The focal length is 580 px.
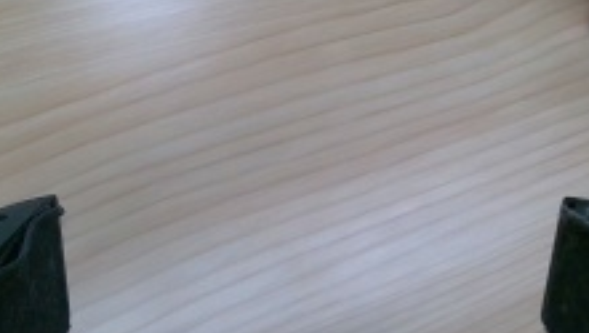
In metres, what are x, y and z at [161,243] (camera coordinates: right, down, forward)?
(-0.032, 0.018, 0.134)

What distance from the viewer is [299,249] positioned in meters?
0.139

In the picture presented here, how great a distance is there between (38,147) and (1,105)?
1.9cm

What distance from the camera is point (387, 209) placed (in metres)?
0.149

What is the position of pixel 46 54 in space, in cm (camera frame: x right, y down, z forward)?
(-7.1, -3.2, 16.3)

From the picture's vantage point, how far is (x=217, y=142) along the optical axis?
0.504ft

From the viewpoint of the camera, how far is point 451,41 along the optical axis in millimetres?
188

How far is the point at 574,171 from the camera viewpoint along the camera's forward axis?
0.165 meters

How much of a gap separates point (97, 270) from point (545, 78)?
142 millimetres

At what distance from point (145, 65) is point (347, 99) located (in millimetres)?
59

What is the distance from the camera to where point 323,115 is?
0.537 ft

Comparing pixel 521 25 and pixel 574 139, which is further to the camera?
pixel 521 25

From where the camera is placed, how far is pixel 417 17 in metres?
0.193

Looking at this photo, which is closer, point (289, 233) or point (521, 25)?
point (289, 233)

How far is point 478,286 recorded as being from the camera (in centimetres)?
14.0

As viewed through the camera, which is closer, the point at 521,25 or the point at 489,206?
the point at 489,206

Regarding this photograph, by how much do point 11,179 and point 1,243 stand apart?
7.2 centimetres

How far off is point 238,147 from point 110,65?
0.150ft

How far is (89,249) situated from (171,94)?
0.168 feet

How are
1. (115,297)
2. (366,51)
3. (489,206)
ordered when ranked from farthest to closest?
(366,51) → (489,206) → (115,297)

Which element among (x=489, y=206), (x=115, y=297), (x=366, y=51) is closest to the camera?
(x=115, y=297)

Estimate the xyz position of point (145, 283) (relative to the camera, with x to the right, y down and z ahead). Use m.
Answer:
(-0.034, 0.027, 0.128)

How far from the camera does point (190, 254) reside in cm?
13.4
